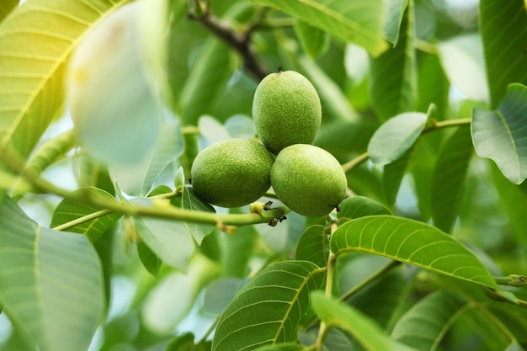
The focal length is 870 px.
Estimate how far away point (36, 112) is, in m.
0.442
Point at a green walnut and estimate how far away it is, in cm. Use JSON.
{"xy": [285, 110], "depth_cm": 49.6}
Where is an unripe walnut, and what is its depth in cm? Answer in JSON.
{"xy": [231, 172], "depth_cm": 48.8}
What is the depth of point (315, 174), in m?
0.471
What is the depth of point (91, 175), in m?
0.661
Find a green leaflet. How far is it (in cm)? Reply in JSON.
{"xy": [412, 246], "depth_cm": 45.3}
